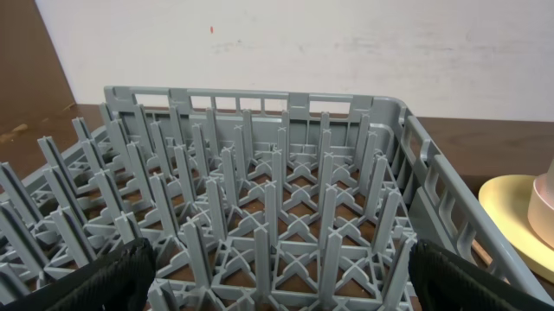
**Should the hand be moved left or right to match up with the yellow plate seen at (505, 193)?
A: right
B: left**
A

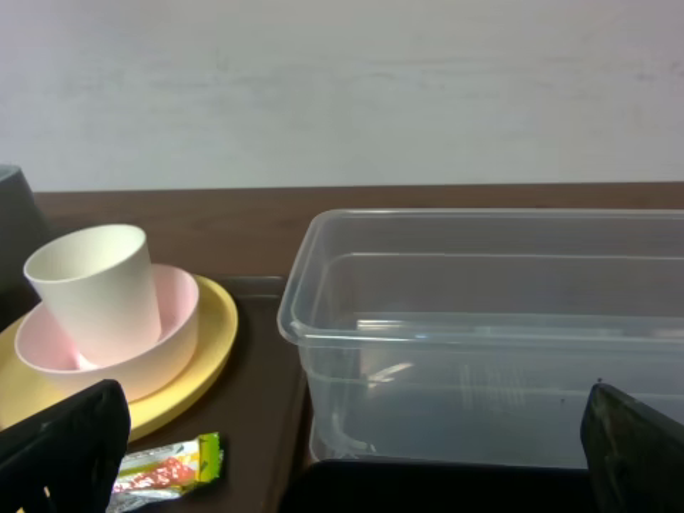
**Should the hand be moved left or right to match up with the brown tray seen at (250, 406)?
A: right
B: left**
B

